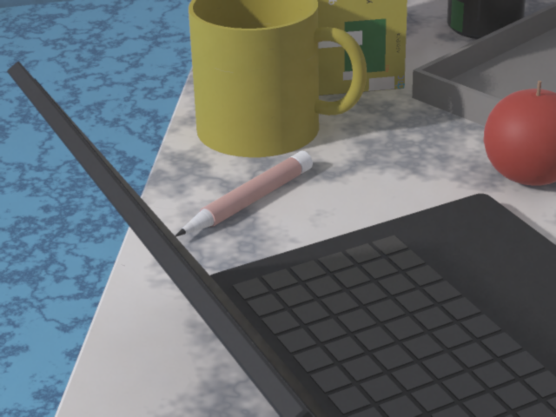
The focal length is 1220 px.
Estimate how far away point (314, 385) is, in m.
0.633
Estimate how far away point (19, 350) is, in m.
2.134
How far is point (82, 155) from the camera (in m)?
0.524
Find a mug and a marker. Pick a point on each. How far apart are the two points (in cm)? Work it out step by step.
Mug: at (263, 75), depth ≈ 83.9 cm
Marker: at (248, 193), depth ≈ 80.6 cm
Offset in the image plane ≈ 8.2 cm
Depth offset = 83.9 − 80.6 = 3.3 cm
Straight-line distance = √(offset in the image plane² + depth offset²) = √(8.2² + 3.3²) = 8.8 cm
